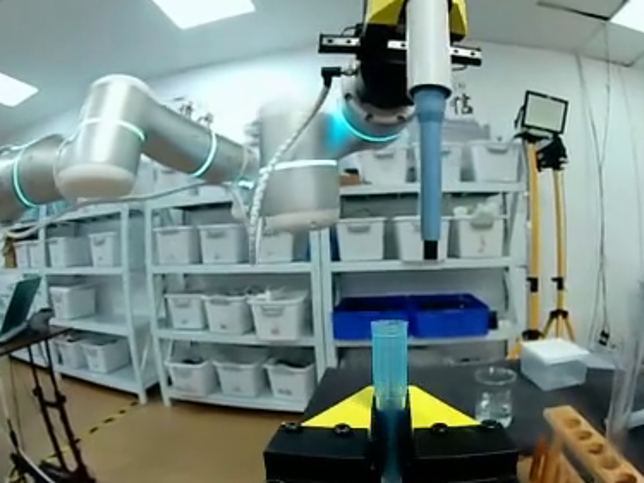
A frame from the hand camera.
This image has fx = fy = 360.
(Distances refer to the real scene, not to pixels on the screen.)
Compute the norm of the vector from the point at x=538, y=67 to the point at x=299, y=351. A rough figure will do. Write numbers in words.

two hundred seventy-nine centimetres

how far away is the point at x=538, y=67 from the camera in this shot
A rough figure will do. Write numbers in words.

two hundred twenty-four centimetres

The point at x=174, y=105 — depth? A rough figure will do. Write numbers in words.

two hundred eighty-two centimetres

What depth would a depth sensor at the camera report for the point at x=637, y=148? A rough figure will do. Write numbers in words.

two hundred five centimetres

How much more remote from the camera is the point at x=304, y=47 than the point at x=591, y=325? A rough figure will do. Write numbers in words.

fifty-three centimetres

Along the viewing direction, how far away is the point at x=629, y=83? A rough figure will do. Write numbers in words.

two hundred seven centimetres

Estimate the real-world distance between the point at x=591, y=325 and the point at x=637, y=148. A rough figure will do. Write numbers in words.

one hundred fifty-five centimetres

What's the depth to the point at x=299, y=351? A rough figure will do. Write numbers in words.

two hundred thirty-four centimetres

